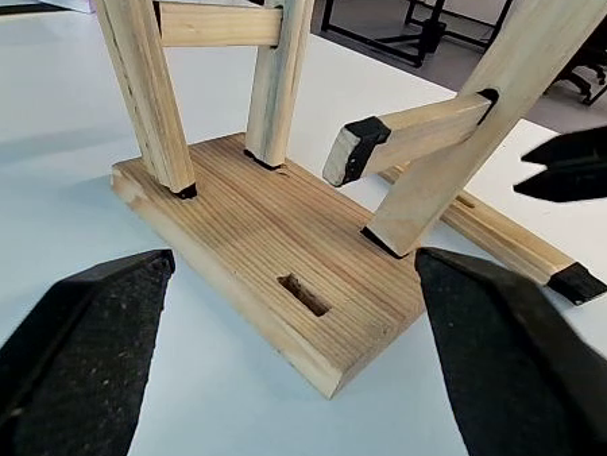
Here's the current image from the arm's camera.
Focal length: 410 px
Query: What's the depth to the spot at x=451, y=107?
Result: 0.225 m.
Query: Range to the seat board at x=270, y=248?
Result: 0.272 m.
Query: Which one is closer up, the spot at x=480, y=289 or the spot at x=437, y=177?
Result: The spot at x=480, y=289.
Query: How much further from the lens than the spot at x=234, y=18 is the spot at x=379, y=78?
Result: 0.429 m.
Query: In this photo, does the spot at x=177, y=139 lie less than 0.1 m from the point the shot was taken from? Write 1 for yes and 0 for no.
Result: 0
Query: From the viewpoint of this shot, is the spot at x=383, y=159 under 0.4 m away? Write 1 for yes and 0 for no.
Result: 1
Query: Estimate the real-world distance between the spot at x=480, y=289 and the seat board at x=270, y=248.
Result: 0.207 m.
